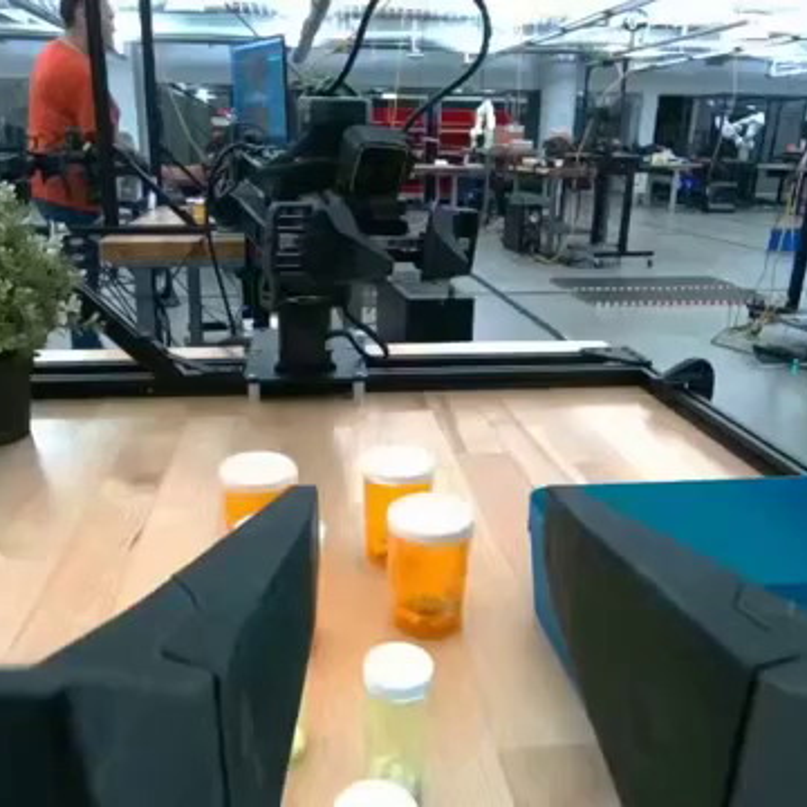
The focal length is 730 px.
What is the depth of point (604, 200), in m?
4.604
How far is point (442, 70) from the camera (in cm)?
413.0
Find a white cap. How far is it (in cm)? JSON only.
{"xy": [397, 660], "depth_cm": 28.1}
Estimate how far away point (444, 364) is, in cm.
82.8
